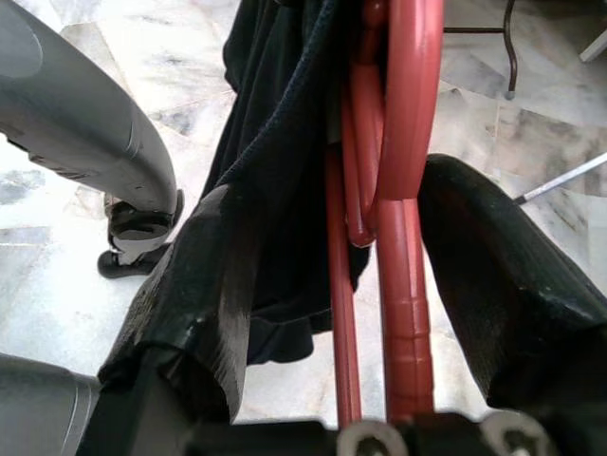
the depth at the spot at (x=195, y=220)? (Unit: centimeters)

7.1 centimeters

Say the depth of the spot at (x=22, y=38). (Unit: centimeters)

24.4 centimeters

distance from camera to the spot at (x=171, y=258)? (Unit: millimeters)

64 millimeters

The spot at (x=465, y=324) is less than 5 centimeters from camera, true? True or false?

false

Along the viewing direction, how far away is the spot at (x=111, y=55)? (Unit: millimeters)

1047 millimeters

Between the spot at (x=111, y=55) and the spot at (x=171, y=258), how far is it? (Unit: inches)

46.9 inches

